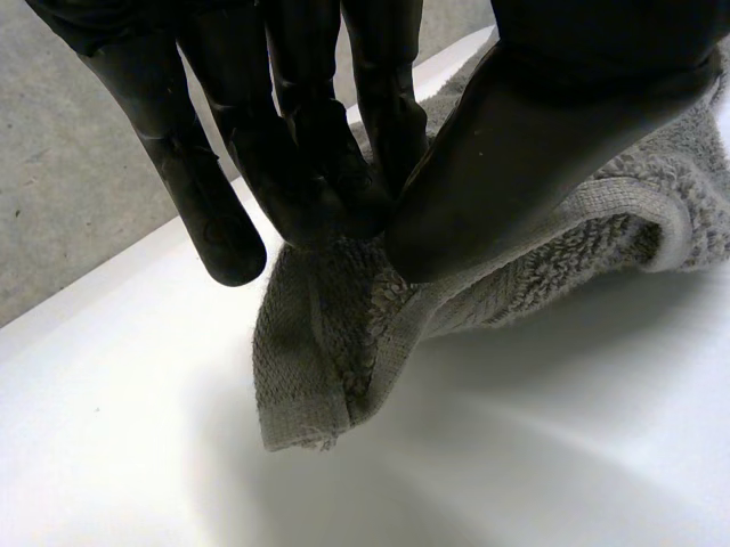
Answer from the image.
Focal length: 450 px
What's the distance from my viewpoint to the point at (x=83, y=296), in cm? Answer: 49.8 cm
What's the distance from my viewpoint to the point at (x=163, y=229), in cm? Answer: 58.6 cm
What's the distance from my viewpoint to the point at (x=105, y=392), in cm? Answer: 32.8 cm
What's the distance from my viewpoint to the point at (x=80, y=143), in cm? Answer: 54.3 cm
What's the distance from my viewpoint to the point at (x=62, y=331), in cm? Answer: 44.2 cm
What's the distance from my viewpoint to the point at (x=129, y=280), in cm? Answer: 48.7 cm
